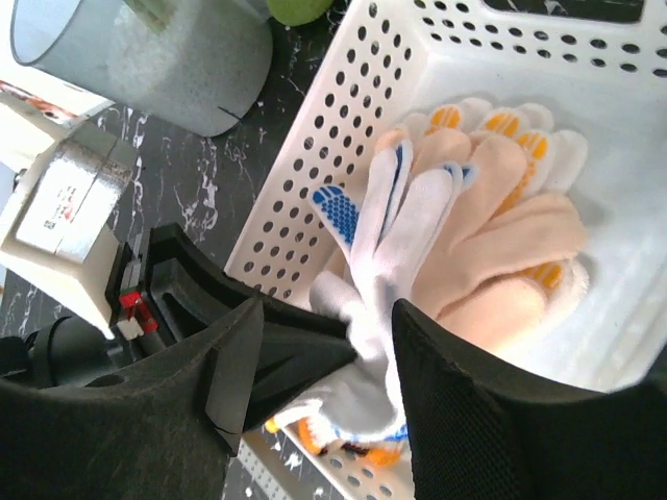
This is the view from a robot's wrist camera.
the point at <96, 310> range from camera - 15.3 cm
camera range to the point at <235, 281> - 22.2 cm
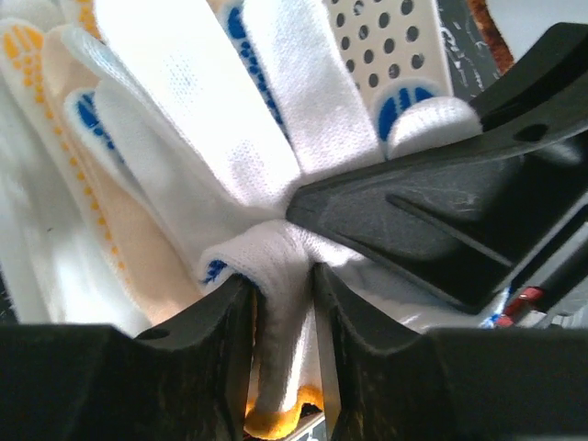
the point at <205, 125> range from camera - 12.2 cm
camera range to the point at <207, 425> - 7.1 cm
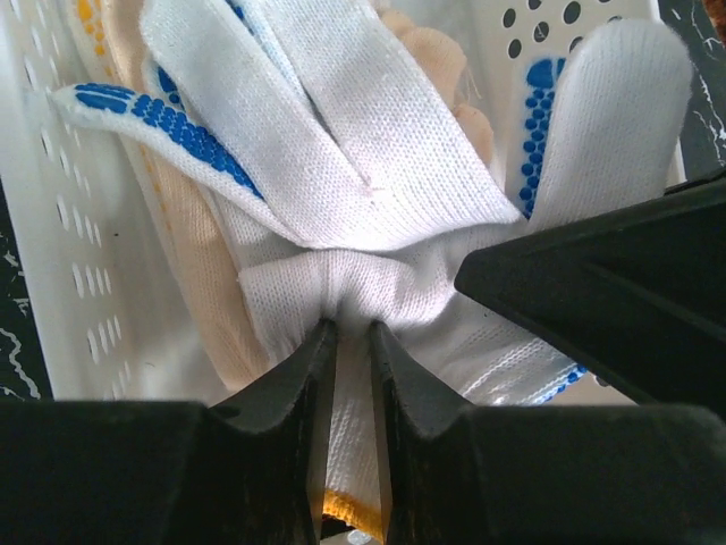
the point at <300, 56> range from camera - 12.6 cm
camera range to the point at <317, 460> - 9.0 cm
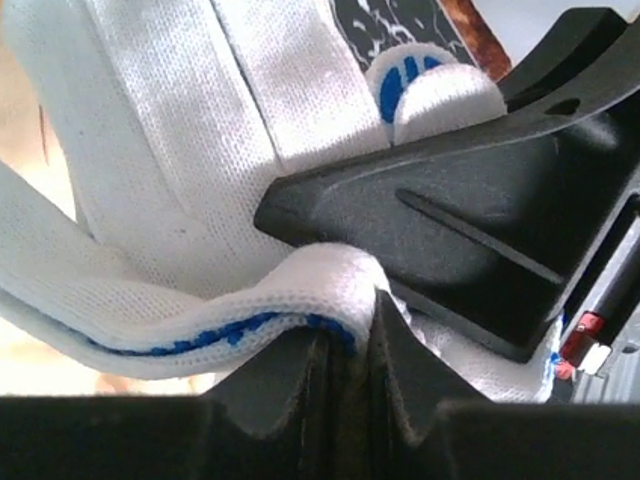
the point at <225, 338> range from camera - 12.3 cm
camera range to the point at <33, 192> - 15.7 cm
